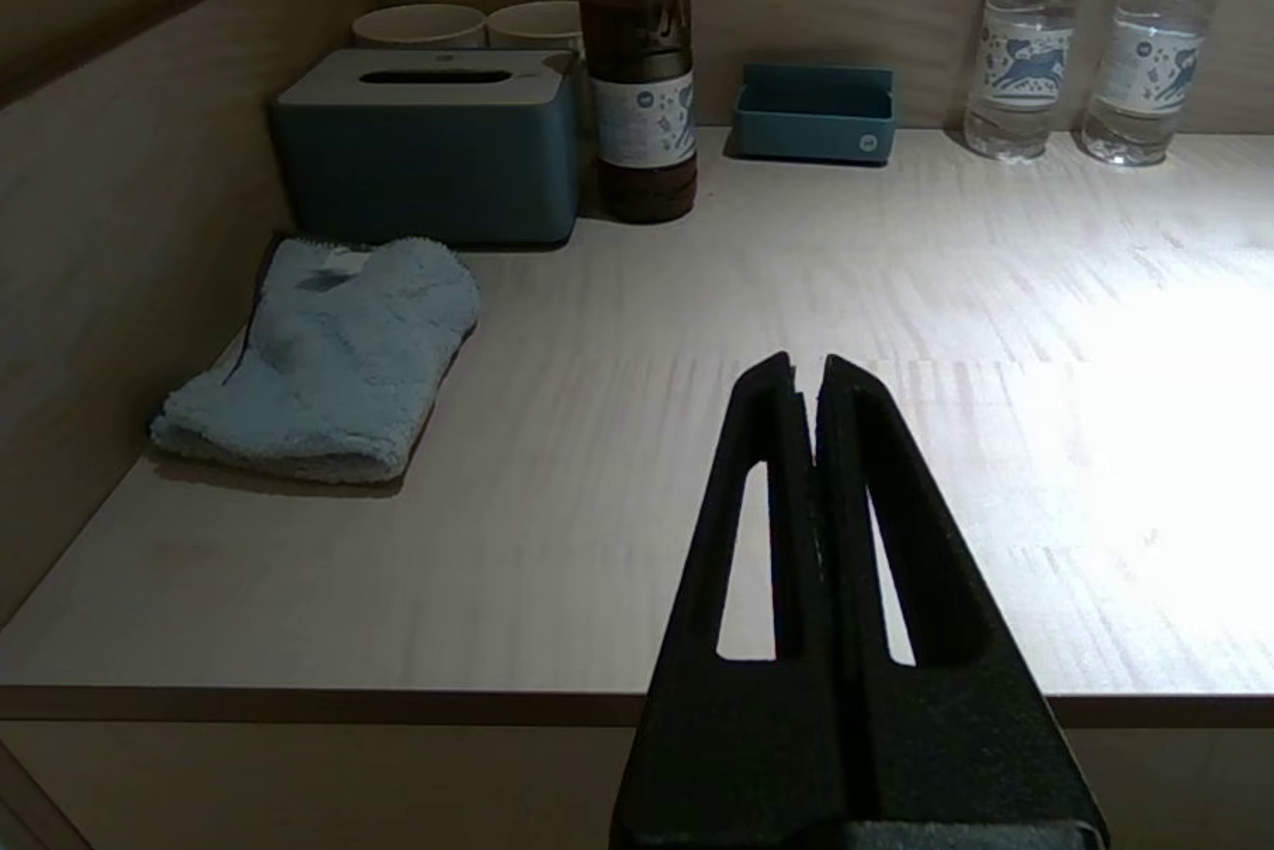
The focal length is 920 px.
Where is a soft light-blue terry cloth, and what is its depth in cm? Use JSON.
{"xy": [312, 415], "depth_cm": 39.1}
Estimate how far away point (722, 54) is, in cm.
67.6
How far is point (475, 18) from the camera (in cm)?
62.7
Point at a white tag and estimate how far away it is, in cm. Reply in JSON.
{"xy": [644, 110], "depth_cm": 53.3}
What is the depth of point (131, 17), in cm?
41.0
